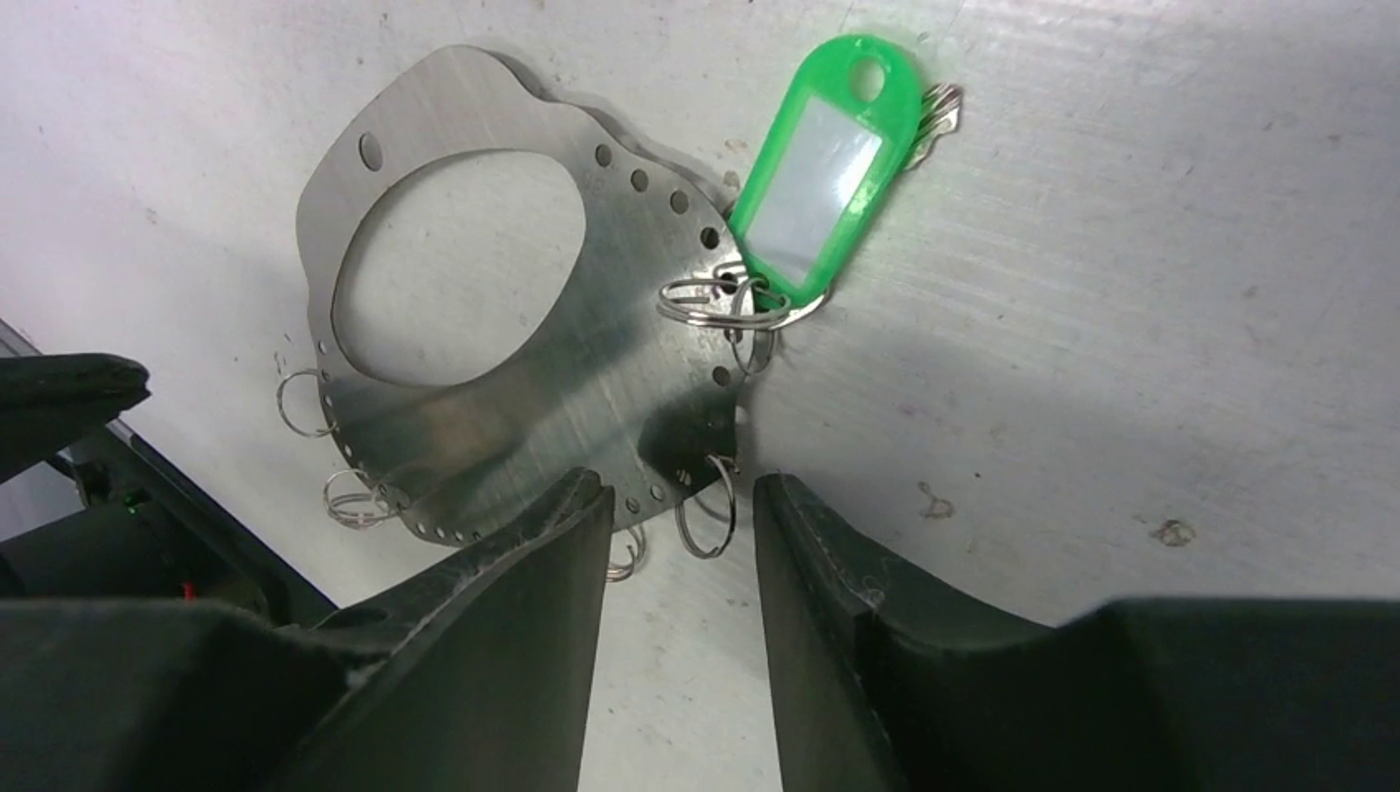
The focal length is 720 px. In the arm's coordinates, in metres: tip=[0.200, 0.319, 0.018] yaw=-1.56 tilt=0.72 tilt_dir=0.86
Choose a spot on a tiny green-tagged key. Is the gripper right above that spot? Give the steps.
Tiny green-tagged key: pixel (857, 124)
Spot straight below the gripper: (703, 464)
Gap right in the picture ≈ 0.028 m
Gap up in the picture ≈ 0.071 m
Picture right, in the arm's axes = (cos(yaw), sin(yaw)) = (cos(-1.56), sin(-1.56)) = (0.011, -1.000)
Picture up, in the arm's axes = (-sin(yaw), cos(yaw)) = (1.000, 0.011)
Move = gap right × picture right + gap up × picture up = 0.028 × (0.011, -1.000) + 0.071 × (1.000, 0.011) = (0.071, -0.027) m
Target = tip + move = (0.200, 0.319) + (0.071, -0.027) = (0.271, 0.292) m
Distance to move = √(0.071² + (-0.027)²) = 0.076 m
Lined up (within 0.02 m)? 0.076 ≥ 0.02, so no
